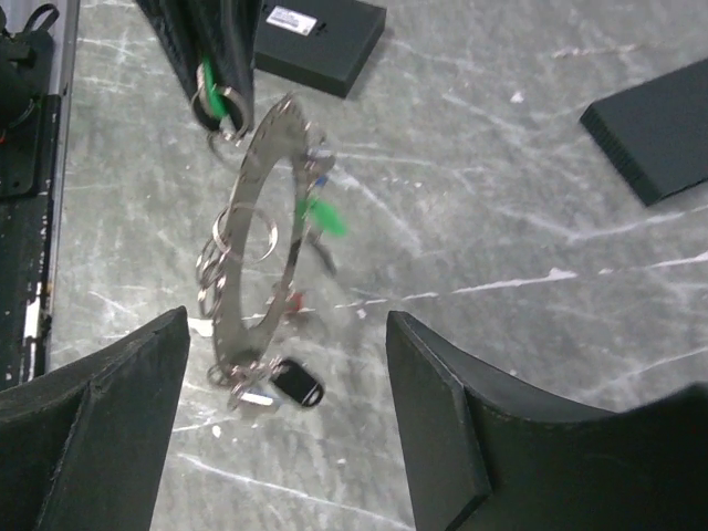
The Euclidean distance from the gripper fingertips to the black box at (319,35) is 39.3 cm.
